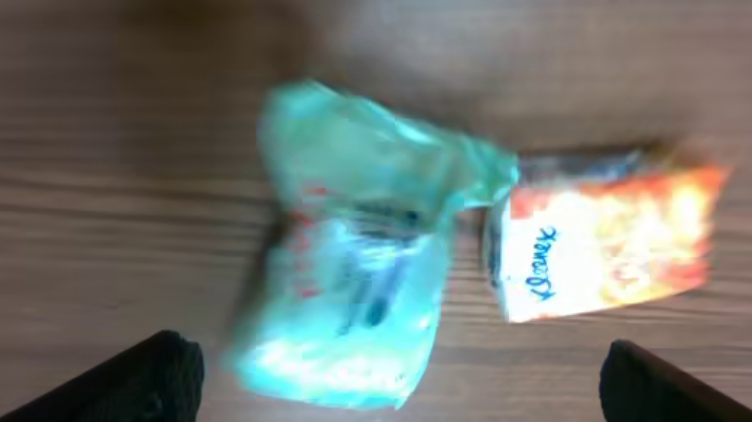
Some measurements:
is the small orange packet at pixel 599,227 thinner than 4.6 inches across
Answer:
yes
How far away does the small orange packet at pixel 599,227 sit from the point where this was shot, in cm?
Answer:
17 centimetres
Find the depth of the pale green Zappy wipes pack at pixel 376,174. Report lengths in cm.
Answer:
14 centimetres
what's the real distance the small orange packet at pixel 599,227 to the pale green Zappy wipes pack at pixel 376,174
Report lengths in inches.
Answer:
3 inches
